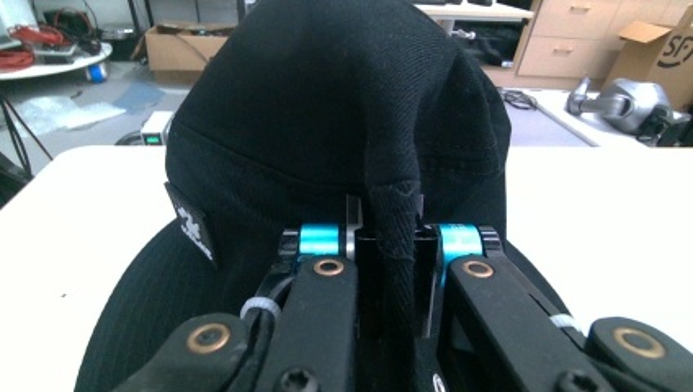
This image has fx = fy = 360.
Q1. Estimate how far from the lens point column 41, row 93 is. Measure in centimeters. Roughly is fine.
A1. Roughly 199 cm

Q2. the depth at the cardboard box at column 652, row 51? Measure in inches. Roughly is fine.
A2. Roughly 95 in

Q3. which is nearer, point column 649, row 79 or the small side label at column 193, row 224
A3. The small side label at column 193, row 224

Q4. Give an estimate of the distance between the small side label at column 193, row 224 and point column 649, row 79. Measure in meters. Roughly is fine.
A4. Roughly 3.31 m

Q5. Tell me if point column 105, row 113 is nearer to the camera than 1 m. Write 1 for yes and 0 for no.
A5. 0

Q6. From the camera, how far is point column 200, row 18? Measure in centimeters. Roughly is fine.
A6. Roughly 267 cm

